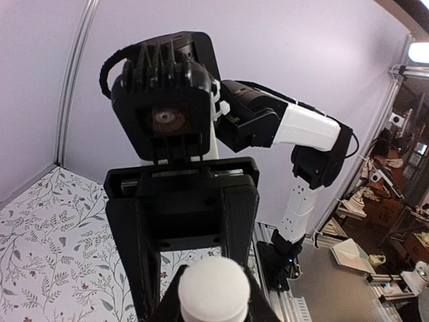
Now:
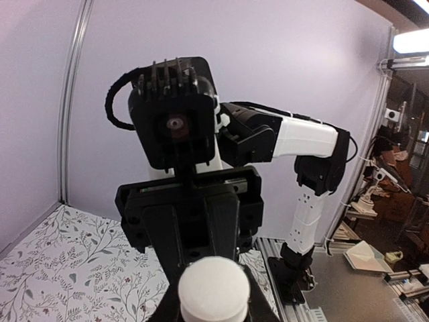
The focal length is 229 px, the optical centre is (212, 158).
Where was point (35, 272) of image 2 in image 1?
[25, 233]
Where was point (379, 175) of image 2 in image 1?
[375, 176]
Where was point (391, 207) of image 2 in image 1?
[379, 212]
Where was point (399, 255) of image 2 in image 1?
[381, 259]
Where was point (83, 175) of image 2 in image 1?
[82, 138]
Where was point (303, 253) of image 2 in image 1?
[293, 242]
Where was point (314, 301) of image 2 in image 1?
[298, 290]
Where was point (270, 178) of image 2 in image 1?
[268, 162]
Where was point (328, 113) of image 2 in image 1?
[333, 108]
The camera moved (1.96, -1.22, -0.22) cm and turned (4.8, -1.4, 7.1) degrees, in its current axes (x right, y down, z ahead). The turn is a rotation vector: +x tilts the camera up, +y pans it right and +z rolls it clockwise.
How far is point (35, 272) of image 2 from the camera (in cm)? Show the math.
Match in image 1: (25, 233)
Lens distortion: too large to triangulate
Estimated depth ≈ 37.8 cm
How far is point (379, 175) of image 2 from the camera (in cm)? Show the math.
Match in image 1: (375, 176)
Lens distortion: too large to triangulate
Estimated depth ≈ 73.1 cm
